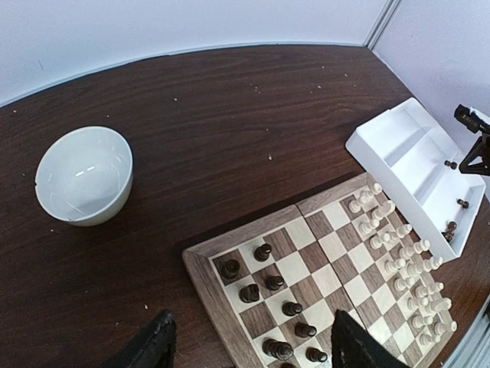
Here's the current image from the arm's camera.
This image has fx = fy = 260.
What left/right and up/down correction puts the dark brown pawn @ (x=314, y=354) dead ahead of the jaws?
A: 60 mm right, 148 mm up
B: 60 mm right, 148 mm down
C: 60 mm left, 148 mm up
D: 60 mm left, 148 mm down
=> B
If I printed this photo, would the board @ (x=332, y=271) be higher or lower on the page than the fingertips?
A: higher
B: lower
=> A
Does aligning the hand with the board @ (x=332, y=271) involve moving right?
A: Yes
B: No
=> A
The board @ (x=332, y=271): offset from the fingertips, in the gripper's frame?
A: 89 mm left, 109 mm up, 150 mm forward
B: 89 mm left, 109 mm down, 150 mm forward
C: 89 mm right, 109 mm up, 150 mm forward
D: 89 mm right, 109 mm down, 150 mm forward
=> D
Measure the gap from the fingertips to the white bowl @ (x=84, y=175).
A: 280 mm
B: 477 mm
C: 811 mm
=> A
